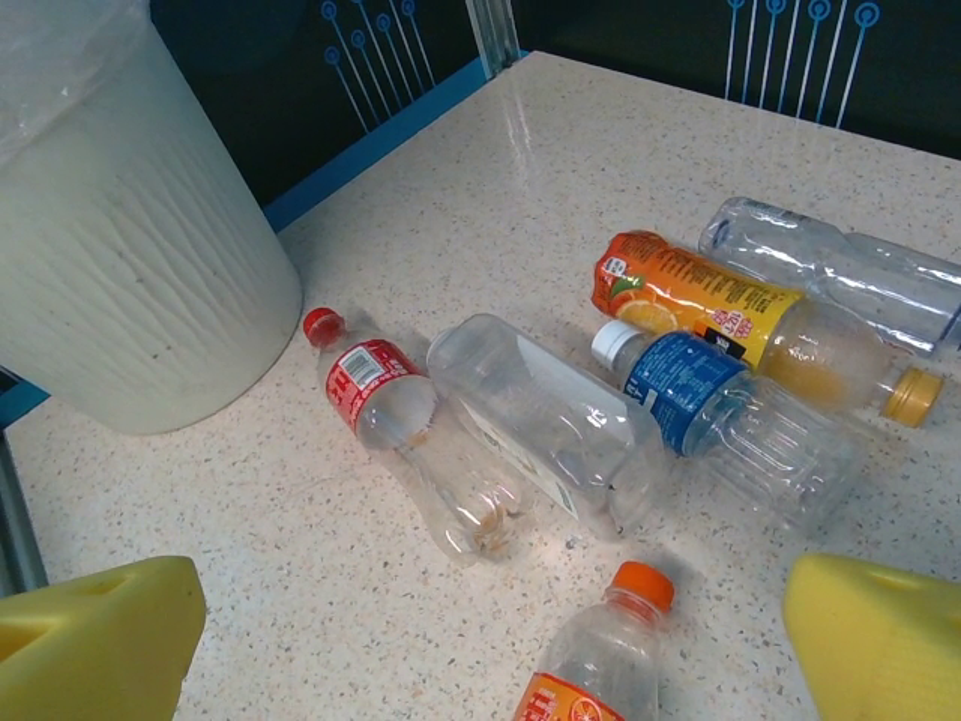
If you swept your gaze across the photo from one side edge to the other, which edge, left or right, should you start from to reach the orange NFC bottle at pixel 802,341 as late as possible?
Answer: Left.
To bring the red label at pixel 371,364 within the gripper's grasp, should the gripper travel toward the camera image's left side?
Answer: Yes.
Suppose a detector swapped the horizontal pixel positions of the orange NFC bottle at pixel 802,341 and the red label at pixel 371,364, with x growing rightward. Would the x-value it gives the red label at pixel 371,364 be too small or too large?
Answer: Too large.
